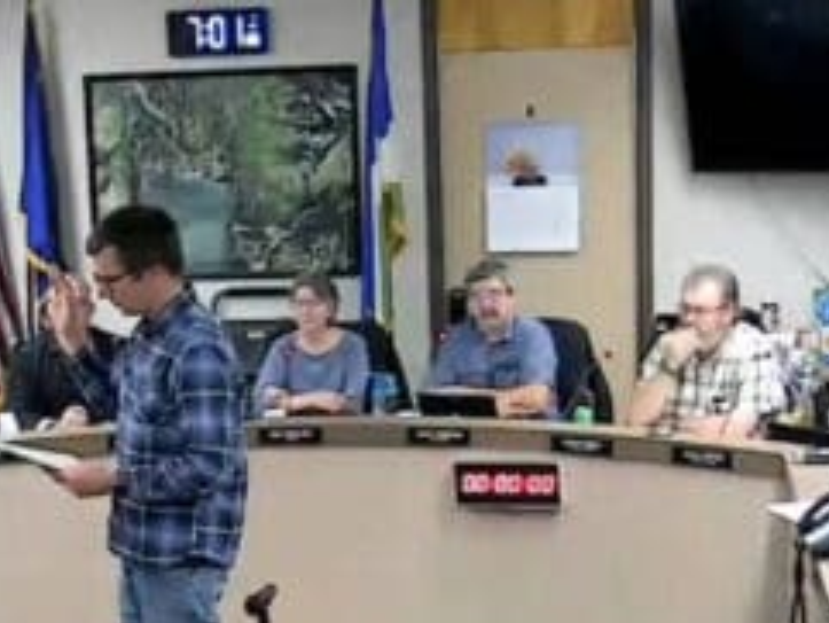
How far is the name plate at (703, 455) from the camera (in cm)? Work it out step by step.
Endpoints: (672, 453), (734, 460)
Real size ~ 17.9 cm
Size in the image = sqrt((734 - 672)**2 + (460 - 453)**2) = 62 px
Focal length ~ 2320 px
Depth = focal length * real size / size in the image = 2320 * 17.9 / 62 = 669.8 cm
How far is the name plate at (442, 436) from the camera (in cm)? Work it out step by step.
Endpoints: (406, 435), (471, 436)
Real size ~ 19.9 cm
Size in the image = sqrt((471 - 406)**2 + (436 - 435)**2) = 65 px
Depth = focal length * real size / size in the image = 2320 * 19.9 / 65 = 710.3 cm
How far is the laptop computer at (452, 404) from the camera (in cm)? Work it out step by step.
Endpoints: (416, 402), (496, 403)
Real size ~ 24.5 cm
Size in the image = sqrt((496 - 416)**2 + (403 - 402)**2) = 80 px
Depth = focal length * real size / size in the image = 2320 * 24.5 / 80 = 710.5 cm
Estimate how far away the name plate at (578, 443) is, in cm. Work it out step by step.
Endpoints: (550, 442), (614, 447)
Real size ~ 19.1 cm
Size in the image = sqrt((614 - 550)**2 + (447 - 442)**2) = 64 px
Depth = focal length * real size / size in the image = 2320 * 19.1 / 64 = 692.4 cm
